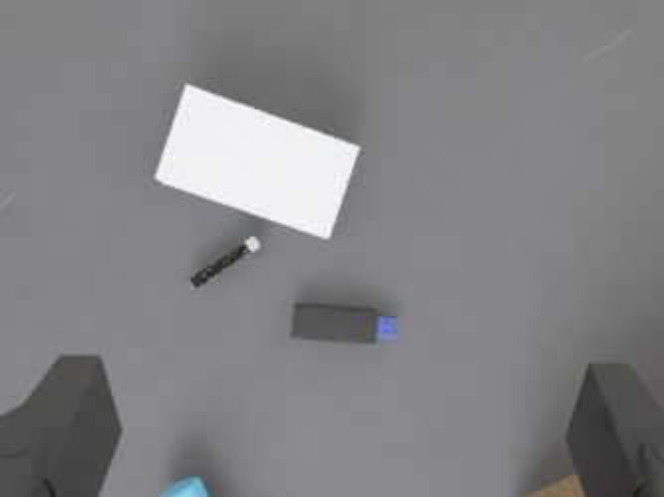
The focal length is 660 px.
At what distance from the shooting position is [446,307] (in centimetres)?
24.9

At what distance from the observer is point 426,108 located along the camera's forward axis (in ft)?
0.819

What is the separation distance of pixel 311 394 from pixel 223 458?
39 mm

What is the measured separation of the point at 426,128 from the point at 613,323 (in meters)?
0.105

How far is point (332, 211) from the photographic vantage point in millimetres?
227

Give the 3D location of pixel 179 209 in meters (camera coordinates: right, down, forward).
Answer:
(-0.054, -0.014, 0.240)

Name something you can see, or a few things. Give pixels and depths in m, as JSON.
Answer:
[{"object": "bolt", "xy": [227, 261], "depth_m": 0.236}, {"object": "block", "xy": [257, 162], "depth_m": 0.225}, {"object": "plug", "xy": [340, 323], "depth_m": 0.239}]

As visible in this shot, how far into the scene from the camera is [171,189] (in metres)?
0.240

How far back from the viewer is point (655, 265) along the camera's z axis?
0.258 meters

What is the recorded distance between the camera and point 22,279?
234 mm

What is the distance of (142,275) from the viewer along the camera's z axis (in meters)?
0.238

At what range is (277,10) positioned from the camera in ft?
0.803

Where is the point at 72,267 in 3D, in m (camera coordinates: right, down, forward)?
(-0.091, 0.007, 0.236)
